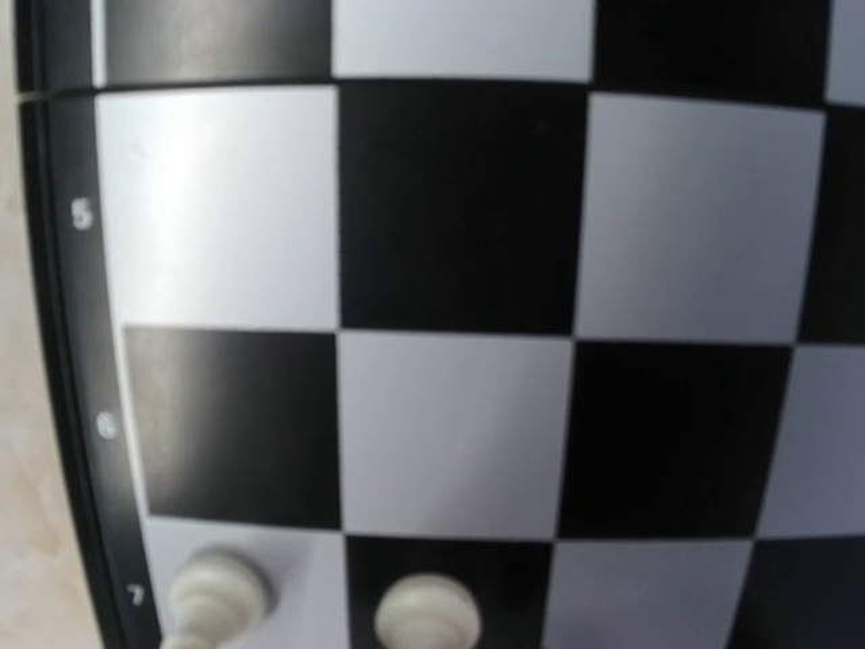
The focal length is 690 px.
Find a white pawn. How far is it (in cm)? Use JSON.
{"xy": [427, 611], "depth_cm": 9.8}
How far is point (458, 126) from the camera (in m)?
0.084
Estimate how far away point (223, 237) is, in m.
0.089
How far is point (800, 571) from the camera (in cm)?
9.9
